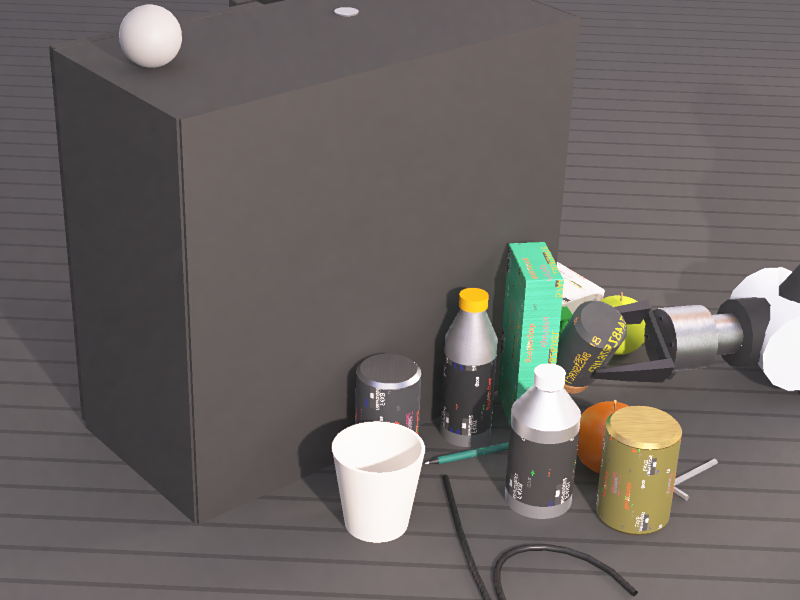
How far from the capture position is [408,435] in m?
1.450

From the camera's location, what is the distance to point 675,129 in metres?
2.401

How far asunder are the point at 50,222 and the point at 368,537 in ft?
2.694

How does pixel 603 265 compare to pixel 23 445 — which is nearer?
pixel 23 445

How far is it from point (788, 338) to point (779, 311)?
0.105 ft

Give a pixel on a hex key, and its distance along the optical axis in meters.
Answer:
[690, 475], 1.546 meters

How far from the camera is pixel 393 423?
1460 mm

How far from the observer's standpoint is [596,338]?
5.067ft

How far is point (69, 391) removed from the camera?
5.443ft

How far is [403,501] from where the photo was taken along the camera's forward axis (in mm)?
1418

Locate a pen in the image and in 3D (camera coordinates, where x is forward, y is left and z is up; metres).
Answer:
(469, 454), at (1.564, -0.074, -0.164)

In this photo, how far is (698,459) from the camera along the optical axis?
1580mm

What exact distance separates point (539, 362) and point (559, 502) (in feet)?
0.535

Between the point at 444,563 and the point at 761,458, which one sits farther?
the point at 761,458

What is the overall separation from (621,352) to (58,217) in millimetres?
816

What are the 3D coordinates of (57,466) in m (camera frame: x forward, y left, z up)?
(1.533, 0.356, -0.173)

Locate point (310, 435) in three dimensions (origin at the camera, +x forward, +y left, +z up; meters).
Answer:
(1.510, 0.092, -0.139)

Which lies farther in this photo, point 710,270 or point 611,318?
point 710,270

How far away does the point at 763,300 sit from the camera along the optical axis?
1663 millimetres
